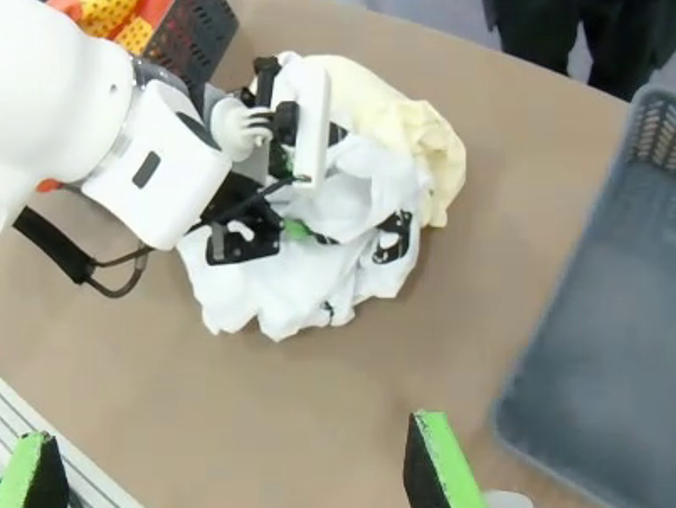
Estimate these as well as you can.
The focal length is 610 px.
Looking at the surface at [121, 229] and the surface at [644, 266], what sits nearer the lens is the surface at [644, 266].
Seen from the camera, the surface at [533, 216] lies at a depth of 55 cm.
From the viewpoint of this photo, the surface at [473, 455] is 52 cm away.
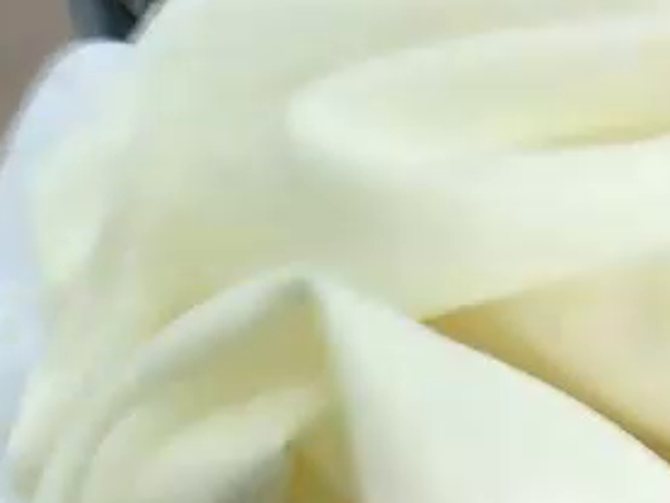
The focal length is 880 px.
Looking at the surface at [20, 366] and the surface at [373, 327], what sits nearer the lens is the surface at [373, 327].
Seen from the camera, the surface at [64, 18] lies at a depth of 32 cm.
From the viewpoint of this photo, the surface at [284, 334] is 10 cm away.
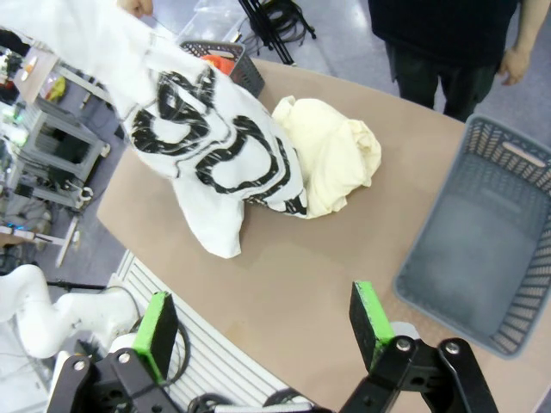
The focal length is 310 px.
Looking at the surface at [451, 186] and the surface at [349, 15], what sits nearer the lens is the surface at [451, 186].
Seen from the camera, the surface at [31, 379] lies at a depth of 173 cm.
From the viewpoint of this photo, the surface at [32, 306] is 57 cm away.
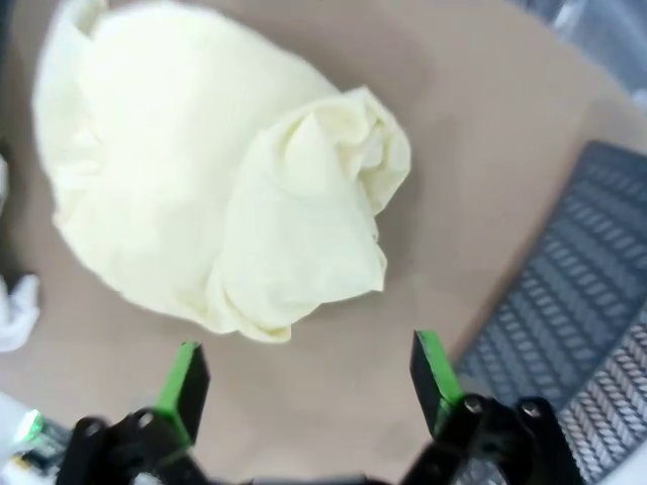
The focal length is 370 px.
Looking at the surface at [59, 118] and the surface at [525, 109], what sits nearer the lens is the surface at [59, 118].
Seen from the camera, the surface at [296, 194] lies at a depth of 16 cm.
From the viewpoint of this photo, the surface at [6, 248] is 25 cm away.
